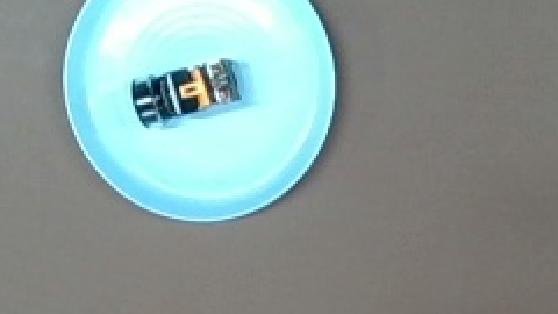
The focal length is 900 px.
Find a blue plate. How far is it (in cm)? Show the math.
Position in the image: (184, 5)
Endpoints: (63, 81), (333, 81)
Span in pixels = 333 - 63 = 270 px
Physical span ~ 18.5 cm
Distance from the camera = focal length * physical span / span in pixels = 900 * 18.5 / 270 = 61.7 cm
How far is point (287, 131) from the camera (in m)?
0.627
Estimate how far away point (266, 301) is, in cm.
65.9
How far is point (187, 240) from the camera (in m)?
0.653
